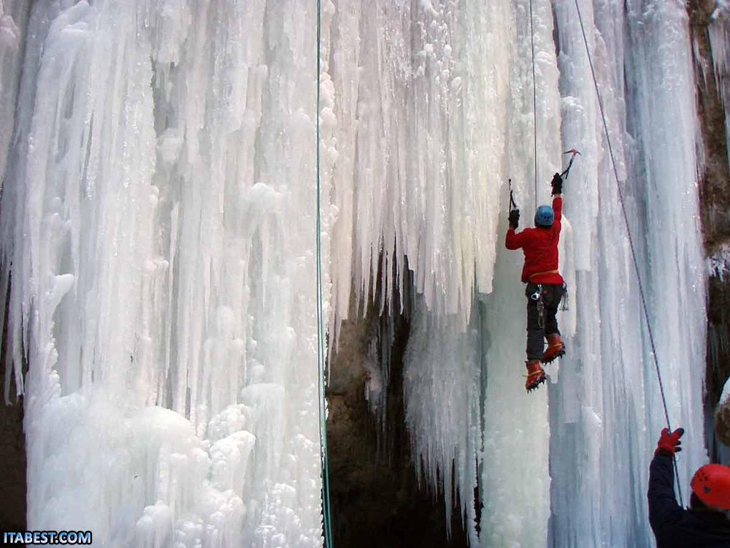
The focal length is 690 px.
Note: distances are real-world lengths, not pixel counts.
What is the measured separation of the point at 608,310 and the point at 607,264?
299mm

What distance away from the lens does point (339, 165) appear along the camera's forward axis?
12.3 ft

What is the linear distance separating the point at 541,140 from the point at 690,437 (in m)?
2.51

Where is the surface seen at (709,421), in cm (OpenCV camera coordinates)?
(290, 124, 582)

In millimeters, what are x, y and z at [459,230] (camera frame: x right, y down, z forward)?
(552, -254, 4027)

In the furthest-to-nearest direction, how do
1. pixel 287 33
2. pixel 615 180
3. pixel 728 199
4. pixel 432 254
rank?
pixel 728 199 > pixel 615 180 > pixel 432 254 > pixel 287 33

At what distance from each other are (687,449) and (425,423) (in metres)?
1.90

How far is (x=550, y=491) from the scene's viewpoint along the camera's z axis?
4594 mm

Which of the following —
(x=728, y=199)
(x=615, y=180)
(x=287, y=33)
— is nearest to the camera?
(x=287, y=33)

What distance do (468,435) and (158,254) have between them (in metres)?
2.65

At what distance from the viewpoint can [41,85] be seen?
119 inches

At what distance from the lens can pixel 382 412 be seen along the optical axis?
231 inches

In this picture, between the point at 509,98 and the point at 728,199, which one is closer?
the point at 509,98

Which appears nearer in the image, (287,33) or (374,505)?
(287,33)

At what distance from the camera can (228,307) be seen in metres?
3.13

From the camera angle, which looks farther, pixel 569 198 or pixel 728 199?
pixel 728 199

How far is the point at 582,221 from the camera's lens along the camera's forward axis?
4.24 meters

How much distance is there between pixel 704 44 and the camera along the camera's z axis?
18.0 ft

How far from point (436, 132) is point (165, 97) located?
5.25 ft

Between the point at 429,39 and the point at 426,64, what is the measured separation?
168 millimetres

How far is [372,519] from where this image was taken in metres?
6.23

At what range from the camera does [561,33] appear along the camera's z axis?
471cm

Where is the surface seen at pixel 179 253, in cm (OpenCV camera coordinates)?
(-85, -9, 315)
